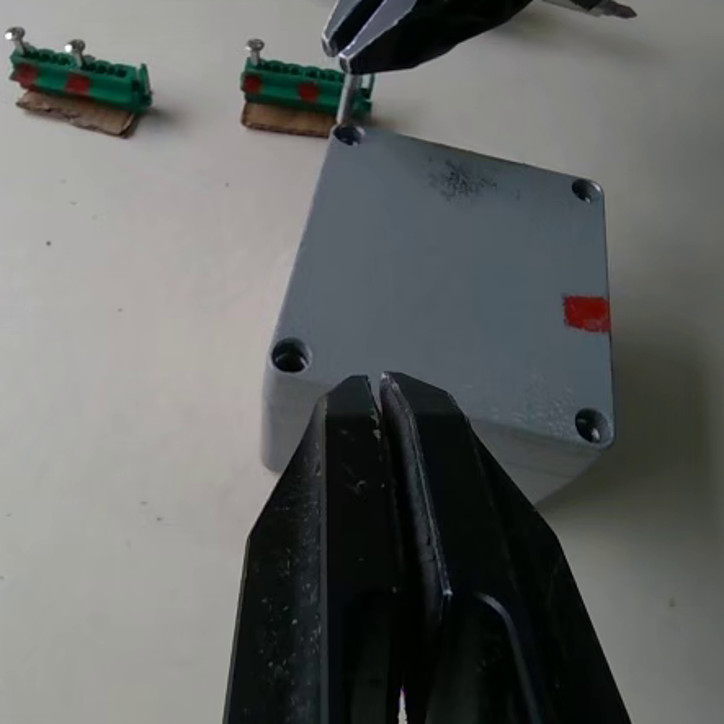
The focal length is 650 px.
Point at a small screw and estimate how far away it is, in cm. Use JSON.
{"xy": [348, 100], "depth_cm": 20.3}
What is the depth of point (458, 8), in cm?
14.4
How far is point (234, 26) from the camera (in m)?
0.27
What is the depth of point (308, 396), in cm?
12.8
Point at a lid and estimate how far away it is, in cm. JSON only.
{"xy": [463, 280], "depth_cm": 14.6}
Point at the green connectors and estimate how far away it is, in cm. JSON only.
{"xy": [74, 82], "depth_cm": 22.6}
